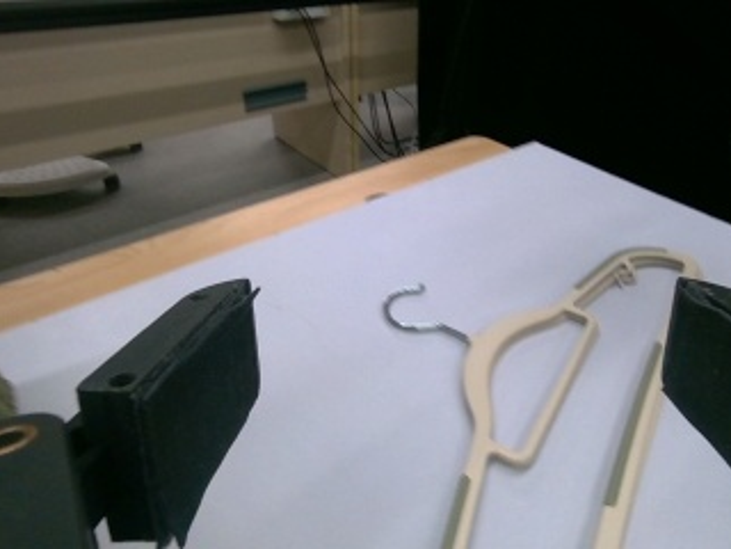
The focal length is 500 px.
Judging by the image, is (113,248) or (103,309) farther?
(113,248)

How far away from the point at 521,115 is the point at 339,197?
1.00 meters

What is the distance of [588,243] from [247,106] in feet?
4.15

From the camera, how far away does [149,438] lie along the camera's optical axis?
6.4cm

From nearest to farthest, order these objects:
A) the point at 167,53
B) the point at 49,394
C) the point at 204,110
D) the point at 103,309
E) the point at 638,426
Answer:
1. the point at 638,426
2. the point at 49,394
3. the point at 103,309
4. the point at 167,53
5. the point at 204,110

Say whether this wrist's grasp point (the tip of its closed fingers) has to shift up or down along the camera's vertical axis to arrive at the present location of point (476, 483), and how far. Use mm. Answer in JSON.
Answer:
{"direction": "down", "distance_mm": 108}

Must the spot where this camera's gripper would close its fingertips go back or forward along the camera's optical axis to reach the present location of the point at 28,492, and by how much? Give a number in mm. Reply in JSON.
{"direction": "back", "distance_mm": 59}

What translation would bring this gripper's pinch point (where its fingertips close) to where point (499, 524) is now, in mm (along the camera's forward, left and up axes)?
(145, -51, -126)

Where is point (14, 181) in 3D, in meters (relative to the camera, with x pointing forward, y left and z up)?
(1.651, 1.097, 0.291)

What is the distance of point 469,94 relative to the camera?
4.829 ft

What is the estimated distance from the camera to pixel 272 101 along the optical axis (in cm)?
153.6

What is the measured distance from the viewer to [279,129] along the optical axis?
2125 mm

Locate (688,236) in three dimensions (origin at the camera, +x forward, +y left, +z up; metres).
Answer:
(0.473, -0.328, 0.038)

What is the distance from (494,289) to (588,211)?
184mm

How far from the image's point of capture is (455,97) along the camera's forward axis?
4.784ft

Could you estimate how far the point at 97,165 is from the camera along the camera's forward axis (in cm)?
174.1

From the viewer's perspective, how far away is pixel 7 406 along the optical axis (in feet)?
0.95

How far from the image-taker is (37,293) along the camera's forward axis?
0.45 metres

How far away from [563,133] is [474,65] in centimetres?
34.7

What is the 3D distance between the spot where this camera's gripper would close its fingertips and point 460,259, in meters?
0.34

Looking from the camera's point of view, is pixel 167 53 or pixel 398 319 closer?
pixel 398 319

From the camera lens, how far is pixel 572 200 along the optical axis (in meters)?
0.54

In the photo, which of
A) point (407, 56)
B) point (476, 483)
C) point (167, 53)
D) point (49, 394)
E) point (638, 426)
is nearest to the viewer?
point (476, 483)

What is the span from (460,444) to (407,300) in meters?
0.14

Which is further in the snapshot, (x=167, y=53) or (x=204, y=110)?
(x=204, y=110)

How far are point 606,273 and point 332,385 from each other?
10.22 inches

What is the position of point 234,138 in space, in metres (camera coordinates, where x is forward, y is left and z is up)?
(2.179, 0.557, 0.583)
